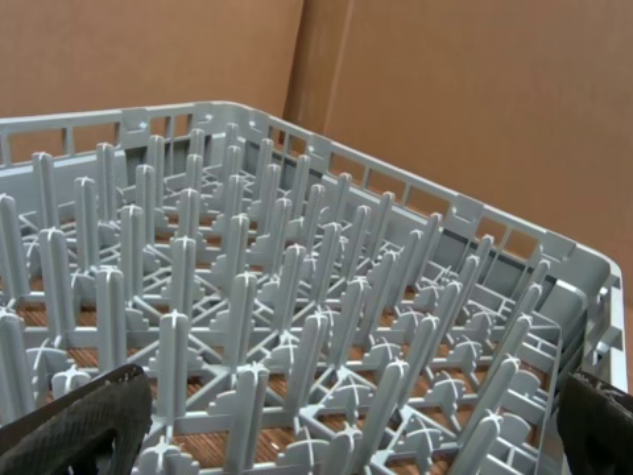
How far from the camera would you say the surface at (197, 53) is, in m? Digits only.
0.629

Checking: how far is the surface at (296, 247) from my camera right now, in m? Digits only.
0.307

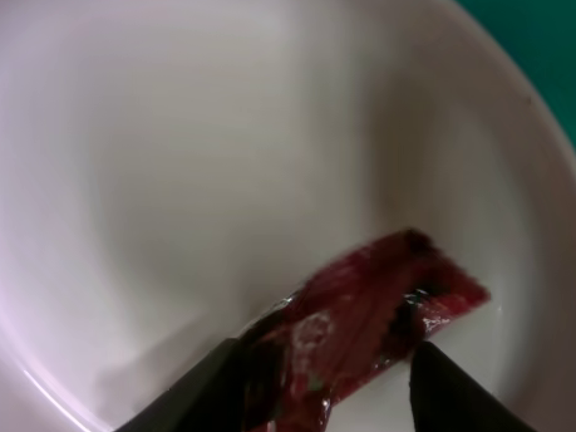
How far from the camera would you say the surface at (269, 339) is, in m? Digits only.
0.102

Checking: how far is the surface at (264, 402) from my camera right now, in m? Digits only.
0.102

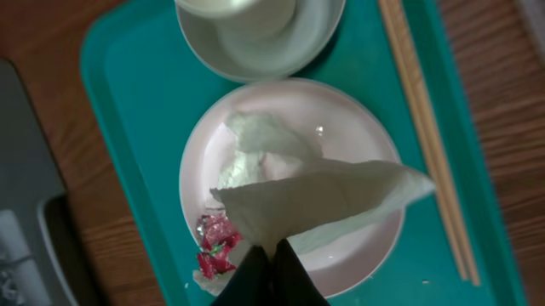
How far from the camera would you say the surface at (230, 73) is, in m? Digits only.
0.205

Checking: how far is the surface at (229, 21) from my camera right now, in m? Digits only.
0.158

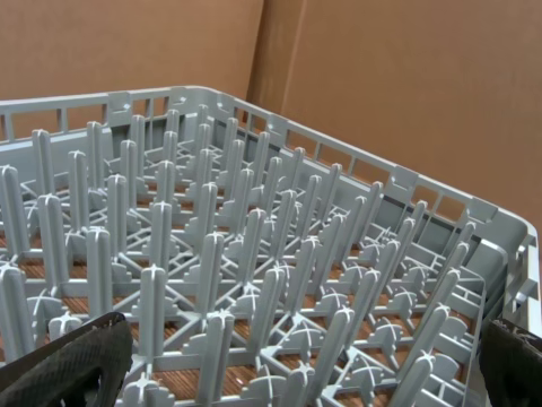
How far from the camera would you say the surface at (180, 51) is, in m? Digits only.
0.645

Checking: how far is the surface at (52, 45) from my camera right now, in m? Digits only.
0.499

